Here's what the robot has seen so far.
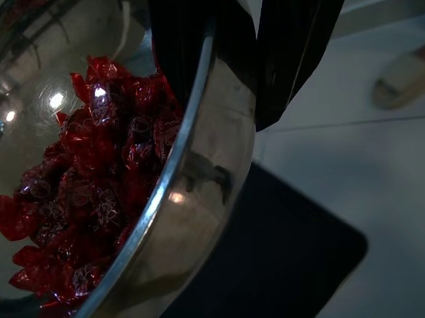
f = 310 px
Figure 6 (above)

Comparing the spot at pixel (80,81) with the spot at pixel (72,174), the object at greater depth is the spot at pixel (80,81).
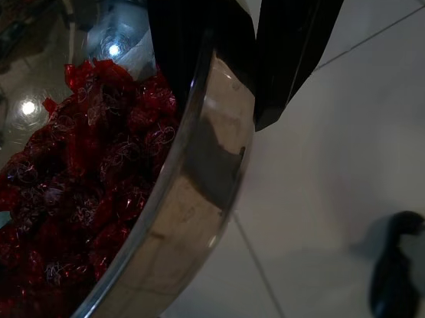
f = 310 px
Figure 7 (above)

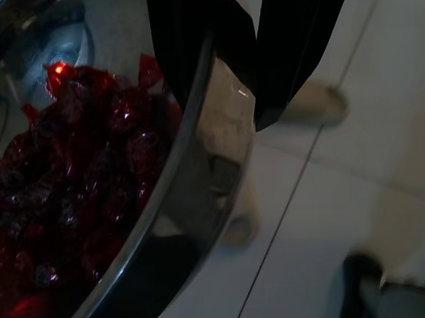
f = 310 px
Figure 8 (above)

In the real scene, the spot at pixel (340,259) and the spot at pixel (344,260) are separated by 9 millimetres, point to point.
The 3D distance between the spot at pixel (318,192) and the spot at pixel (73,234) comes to 568 millimetres.
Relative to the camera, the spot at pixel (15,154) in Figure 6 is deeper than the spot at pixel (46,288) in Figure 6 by 48 millimetres.
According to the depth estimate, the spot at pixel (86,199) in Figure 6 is 141 millimetres from the camera.
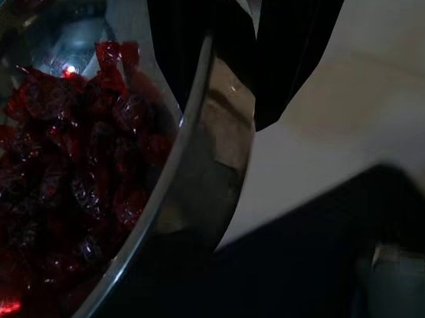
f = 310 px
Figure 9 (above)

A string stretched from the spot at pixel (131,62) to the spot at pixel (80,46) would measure 47 millimetres.
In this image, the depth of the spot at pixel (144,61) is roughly 155 millimetres.
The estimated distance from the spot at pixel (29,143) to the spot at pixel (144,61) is 74 millimetres.
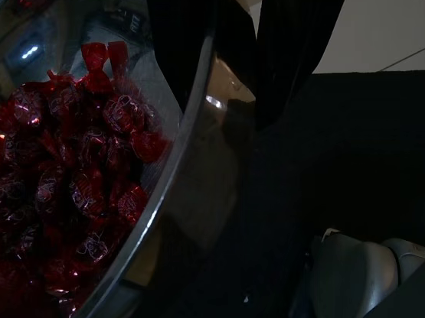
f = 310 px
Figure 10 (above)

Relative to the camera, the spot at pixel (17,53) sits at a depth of 189 millimetres.
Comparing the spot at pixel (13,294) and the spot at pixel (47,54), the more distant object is the spot at pixel (47,54).
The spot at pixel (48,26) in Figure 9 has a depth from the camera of 184 millimetres.
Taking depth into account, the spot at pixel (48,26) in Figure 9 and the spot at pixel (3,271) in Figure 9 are 140 millimetres apart.
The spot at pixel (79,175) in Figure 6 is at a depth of 141 millimetres.
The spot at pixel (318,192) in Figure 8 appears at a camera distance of 632 millimetres.
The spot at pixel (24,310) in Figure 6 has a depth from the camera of 157 millimetres.
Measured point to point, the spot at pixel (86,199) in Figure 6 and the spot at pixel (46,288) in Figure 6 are 52 millimetres apart.
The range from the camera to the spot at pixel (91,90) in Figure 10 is 163 millimetres.
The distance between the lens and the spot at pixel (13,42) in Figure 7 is 191 millimetres.
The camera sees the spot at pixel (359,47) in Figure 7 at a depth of 657 millimetres.
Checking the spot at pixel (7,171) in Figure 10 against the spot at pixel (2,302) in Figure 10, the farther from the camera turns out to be the spot at pixel (7,171) in Figure 10.
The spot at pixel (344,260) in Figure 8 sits 596 millimetres from the camera.
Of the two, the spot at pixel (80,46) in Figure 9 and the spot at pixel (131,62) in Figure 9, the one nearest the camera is the spot at pixel (131,62) in Figure 9.
